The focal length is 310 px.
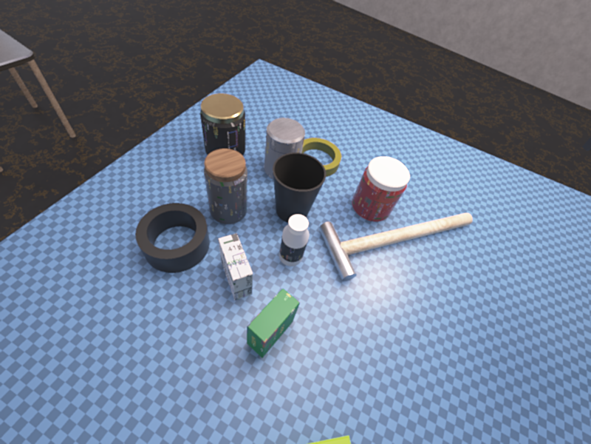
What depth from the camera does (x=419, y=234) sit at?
1.945 ft

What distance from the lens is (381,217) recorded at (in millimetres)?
602

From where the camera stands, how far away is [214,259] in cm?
52.6

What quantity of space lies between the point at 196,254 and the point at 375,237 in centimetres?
31.5

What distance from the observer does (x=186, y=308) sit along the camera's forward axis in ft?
1.548

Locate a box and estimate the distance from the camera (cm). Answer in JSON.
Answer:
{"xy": [272, 323], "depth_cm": 39.2}

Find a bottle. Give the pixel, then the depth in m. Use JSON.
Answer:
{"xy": [294, 240], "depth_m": 0.476}

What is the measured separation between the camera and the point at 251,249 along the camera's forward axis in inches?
21.52

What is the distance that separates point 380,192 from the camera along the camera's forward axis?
1.797 feet

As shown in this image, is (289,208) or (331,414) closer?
(331,414)

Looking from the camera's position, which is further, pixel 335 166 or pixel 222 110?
pixel 335 166

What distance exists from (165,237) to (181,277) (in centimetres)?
8.6

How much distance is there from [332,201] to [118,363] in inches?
17.74

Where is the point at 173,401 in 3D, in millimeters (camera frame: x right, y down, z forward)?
(-159, 234, 401)

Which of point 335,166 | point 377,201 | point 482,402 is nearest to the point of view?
point 482,402

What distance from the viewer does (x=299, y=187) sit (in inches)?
23.71

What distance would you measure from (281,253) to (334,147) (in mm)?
306

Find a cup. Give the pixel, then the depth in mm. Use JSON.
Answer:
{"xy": [296, 177], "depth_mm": 587}

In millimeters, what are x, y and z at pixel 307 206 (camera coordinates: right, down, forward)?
(22, -27, 549)

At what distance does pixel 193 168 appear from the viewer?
0.641 metres
